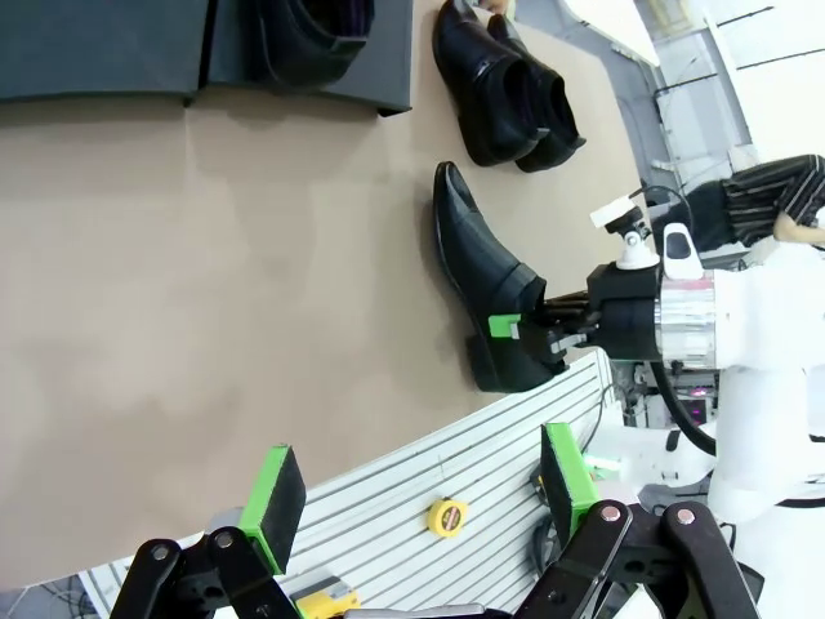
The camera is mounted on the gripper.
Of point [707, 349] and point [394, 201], point [394, 201] is lower.
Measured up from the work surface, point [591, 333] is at 18.1 centimeters.
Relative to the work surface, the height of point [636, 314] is 22.7 centimeters.
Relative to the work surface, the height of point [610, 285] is 20.7 centimeters.
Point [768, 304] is 34.1 centimeters above the work surface.
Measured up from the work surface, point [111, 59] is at 7.1 centimeters.
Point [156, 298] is 0.0 centimeters above the work surface.
